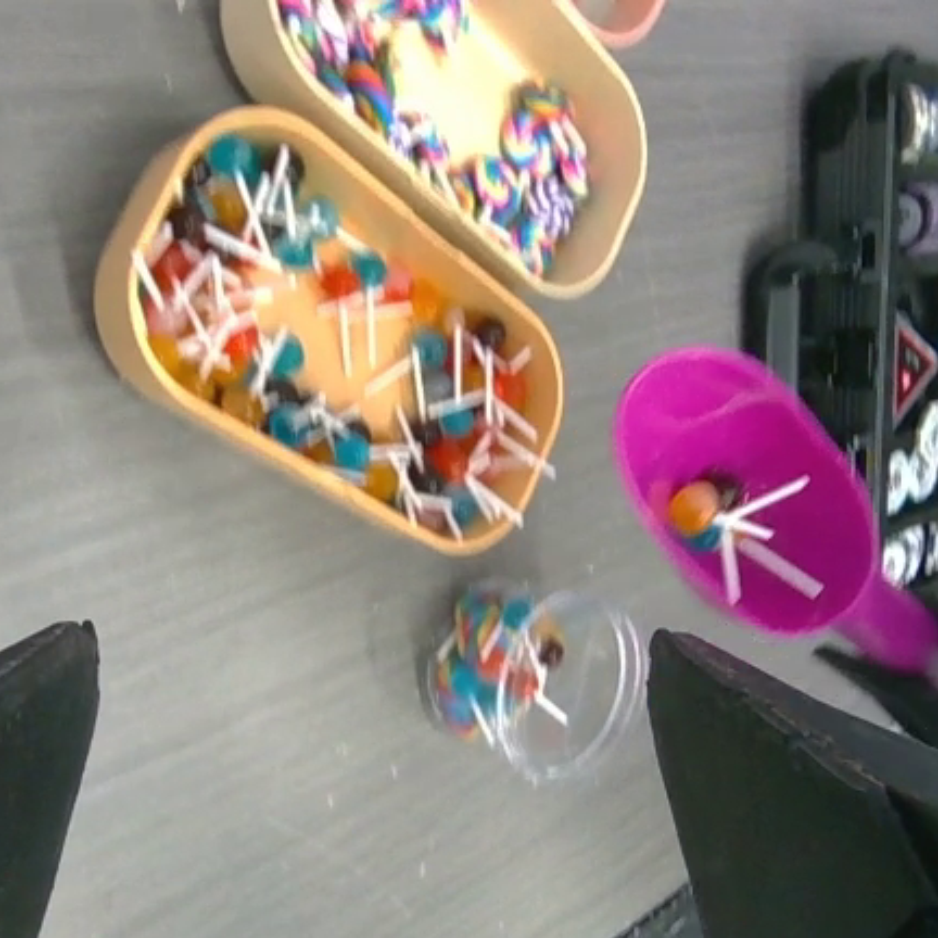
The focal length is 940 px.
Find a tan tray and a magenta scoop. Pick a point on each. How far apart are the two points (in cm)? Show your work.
Tan tray: pixel (530, 42), depth ≈ 39.2 cm
Magenta scoop: pixel (708, 424), depth ≈ 27.4 cm
Offset in the image plane ≈ 17.7 cm
Depth offset = 39.2 - 27.4 = 11.8 cm
Straight-line distance = √(offset in the image plane² + depth offset²) = √(17.7² + 11.8²) = 21.3 cm
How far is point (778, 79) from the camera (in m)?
0.528
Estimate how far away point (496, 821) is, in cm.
47.4
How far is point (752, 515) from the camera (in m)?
0.295
